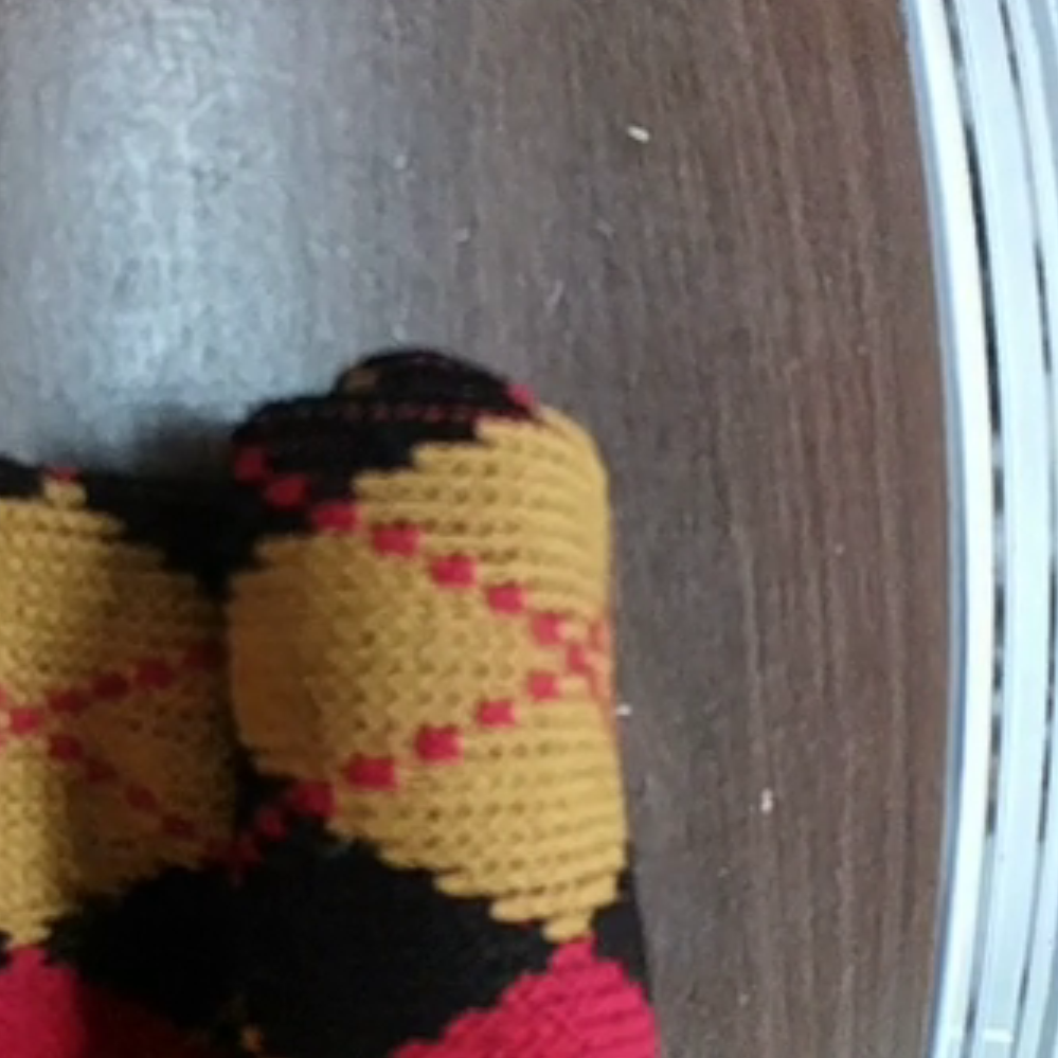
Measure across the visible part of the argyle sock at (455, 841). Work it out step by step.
Actual size ≈ 2.5 cm
Edge pixels: (239, 861), (625, 827)
Size in the image = √((625 − 239)² + (861 − 827)²) = 387 px
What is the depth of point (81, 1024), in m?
0.07
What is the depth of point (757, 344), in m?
0.13
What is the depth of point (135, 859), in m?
0.07
